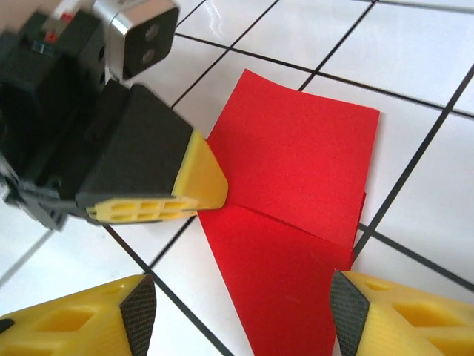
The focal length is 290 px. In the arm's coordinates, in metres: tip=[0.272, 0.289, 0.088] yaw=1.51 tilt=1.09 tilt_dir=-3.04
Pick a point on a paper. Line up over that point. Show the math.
Paper: pixel (296, 148)
Spot straight below the gripper: (285, 324)
Gap right in the image ≈ 0.020 m
Gap up in the image ≈ 0.110 m
Image right, in the arm's axes = (cos(yaw), sin(yaw)) = (cos(1.51), sin(1.51)) = (0.061, 0.998)
Image up, in the arm's axes = (-sin(yaw), cos(yaw)) = (-0.998, 0.061)
Move = gap right × image right + gap up × image up = 0.020 × (0.061, 0.998) + 0.110 × (-0.998, 0.061) = (-0.109, 0.027) m
New position = tip + move = (0.272, 0.289) + (-0.109, 0.027) = (0.163, 0.316) m
Distance to move = √((-0.109)² + 0.027²) = 0.112 m
Already lined up (within 0.02 m)? 0.112 ≥ 0.02, so no
